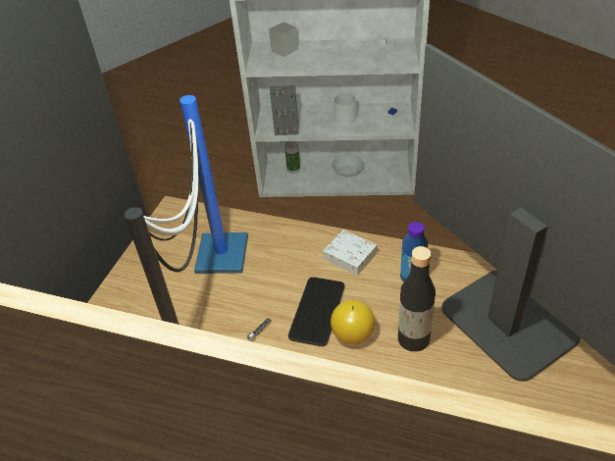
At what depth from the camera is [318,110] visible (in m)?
2.584

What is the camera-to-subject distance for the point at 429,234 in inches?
97.03

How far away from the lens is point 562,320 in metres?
1.063

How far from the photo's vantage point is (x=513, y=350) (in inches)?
45.38

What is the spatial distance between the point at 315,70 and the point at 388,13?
35.6 cm

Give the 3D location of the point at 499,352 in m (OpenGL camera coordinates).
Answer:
(0.347, -0.221, -1.152)

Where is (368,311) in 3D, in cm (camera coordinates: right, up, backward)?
(11.0, -14.7, -116.6)

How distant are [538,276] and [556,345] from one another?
0.559 feet

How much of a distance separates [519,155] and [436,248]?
410mm

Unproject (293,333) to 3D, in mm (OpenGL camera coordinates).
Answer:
(-26, -195, -1214)

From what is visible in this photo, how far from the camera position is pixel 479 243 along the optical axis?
1174mm

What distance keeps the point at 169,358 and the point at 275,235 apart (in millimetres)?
919

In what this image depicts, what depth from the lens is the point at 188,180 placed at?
278.6cm

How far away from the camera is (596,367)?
1.128m

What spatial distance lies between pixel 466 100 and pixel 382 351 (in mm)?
473

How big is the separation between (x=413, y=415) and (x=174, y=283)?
0.952 meters

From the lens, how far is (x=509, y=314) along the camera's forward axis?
3.743 feet

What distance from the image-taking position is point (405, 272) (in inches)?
50.11
